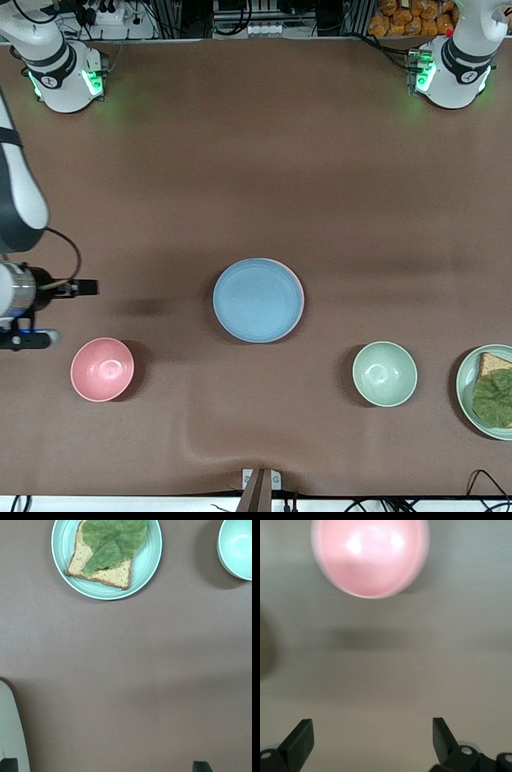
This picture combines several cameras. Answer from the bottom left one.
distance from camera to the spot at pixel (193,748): 588 millimeters
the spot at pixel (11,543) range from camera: 557 millimeters
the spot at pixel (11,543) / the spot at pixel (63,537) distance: 99 millimeters
